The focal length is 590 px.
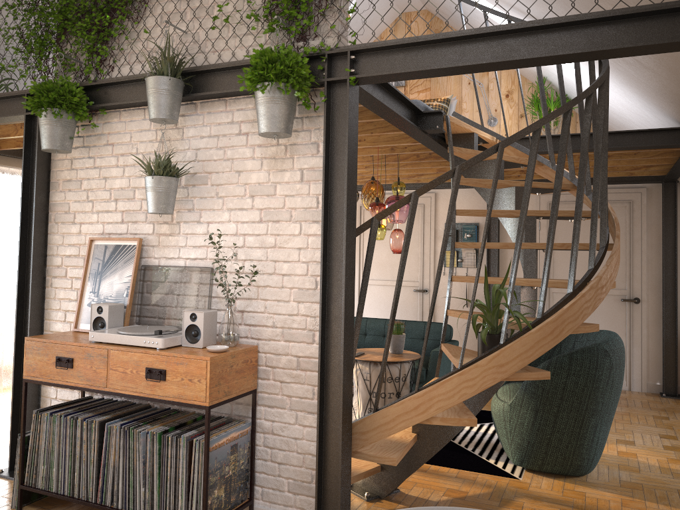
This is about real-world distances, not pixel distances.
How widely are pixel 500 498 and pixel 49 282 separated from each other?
318 cm

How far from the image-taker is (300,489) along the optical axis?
3.07 metres

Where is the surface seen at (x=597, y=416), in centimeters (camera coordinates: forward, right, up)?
(386, 169, -122)

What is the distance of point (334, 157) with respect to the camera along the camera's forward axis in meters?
3.04

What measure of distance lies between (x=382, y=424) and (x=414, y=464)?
60cm

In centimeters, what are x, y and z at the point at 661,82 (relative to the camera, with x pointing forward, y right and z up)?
(403, 220, 101)

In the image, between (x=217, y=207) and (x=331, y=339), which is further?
(x=217, y=207)

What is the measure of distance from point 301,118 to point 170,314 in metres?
1.37

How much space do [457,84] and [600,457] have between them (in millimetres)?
4843

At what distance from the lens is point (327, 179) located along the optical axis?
3021 mm

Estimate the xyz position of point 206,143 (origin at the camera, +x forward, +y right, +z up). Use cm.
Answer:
(342, -78, 50)

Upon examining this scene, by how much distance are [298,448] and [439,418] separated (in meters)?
0.76

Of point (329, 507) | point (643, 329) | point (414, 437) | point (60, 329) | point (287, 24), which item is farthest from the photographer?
point (643, 329)

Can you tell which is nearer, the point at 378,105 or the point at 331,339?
the point at 331,339

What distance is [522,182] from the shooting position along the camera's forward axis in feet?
13.9

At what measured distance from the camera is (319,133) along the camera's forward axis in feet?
10.3

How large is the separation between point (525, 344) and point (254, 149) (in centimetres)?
178

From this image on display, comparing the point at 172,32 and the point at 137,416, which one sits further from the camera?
the point at 172,32

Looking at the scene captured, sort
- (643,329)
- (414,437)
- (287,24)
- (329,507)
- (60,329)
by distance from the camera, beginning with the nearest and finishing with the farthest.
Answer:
(329,507) < (287,24) < (414,437) < (60,329) < (643,329)

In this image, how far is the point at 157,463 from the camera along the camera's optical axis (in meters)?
2.90

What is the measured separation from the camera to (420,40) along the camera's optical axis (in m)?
2.82

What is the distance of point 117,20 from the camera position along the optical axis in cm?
361

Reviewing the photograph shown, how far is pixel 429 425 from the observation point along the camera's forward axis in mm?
3420
